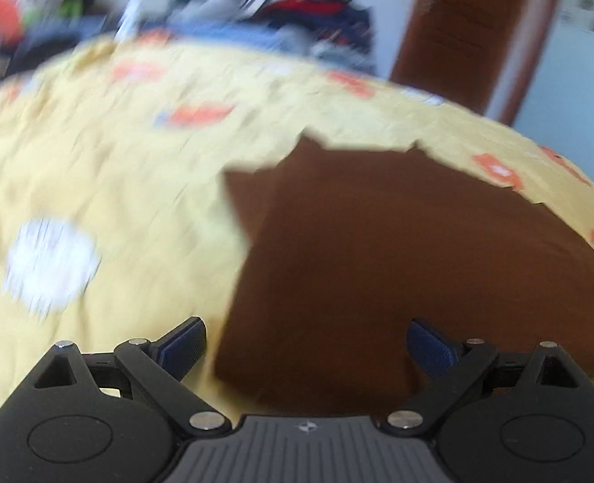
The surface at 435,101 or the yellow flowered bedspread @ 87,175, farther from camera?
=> Probably the surface at 435,101.
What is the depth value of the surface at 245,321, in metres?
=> Close to 0.149 m.
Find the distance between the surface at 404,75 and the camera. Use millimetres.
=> Approximately 2262 mm.
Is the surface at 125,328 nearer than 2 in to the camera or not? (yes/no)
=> No
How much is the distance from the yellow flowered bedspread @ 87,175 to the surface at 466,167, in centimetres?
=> Straight line: 43.9 cm.
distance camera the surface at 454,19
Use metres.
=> That's 1.946 m.
